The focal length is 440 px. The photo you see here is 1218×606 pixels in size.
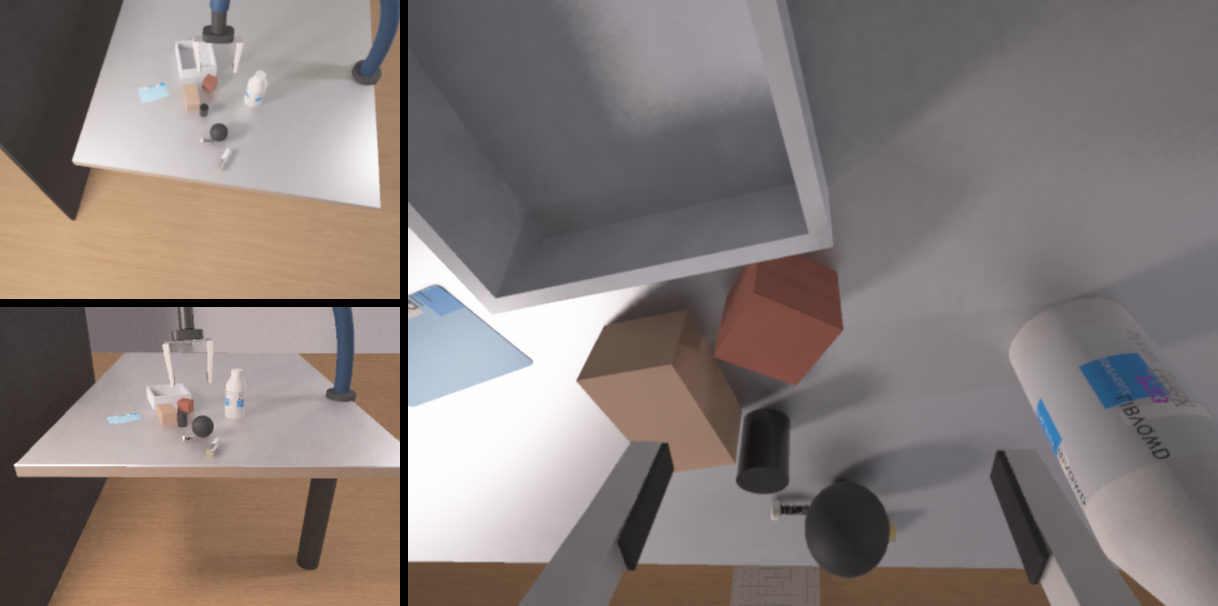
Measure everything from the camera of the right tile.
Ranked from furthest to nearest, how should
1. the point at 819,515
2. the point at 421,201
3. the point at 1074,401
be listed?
the point at 819,515 → the point at 1074,401 → the point at 421,201

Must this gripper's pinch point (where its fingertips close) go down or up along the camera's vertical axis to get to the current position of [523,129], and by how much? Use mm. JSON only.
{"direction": "up", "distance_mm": 100}

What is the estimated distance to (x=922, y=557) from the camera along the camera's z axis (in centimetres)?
38.0

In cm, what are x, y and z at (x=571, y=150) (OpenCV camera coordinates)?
(-8.0, -5.0, 14.5)

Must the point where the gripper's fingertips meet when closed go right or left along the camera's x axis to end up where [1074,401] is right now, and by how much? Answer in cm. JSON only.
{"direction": "right", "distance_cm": 9.5}

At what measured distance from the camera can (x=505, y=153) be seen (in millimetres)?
145

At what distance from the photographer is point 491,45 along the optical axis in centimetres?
12.5

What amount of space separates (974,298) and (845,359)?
0.067 metres

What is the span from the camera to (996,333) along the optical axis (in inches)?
8.15

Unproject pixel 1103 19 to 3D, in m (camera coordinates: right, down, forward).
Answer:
(0.083, -0.082, 0.126)

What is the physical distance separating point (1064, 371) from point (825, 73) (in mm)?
144

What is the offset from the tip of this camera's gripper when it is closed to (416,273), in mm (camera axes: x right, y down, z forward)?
(-165, -56, 54)

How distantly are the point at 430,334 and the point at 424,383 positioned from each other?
0.039m

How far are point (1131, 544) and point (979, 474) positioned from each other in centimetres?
15.7

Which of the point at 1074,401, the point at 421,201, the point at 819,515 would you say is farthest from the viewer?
the point at 819,515

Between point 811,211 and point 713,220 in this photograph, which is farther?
point 713,220

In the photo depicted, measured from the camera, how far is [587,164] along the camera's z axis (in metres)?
0.147

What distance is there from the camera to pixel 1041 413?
0.608 feet

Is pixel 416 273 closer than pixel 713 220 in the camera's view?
No

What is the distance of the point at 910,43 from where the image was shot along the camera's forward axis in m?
0.129

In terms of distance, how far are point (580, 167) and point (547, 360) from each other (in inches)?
4.34

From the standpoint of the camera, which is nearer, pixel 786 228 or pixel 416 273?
pixel 786 228

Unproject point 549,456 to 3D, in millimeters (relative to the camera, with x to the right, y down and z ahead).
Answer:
(-160, 93, 267)

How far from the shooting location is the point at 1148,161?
0.154 m

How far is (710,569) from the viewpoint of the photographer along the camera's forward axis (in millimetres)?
2284

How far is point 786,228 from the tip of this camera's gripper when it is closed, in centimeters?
6.8

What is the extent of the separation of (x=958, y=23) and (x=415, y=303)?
0.767 feet
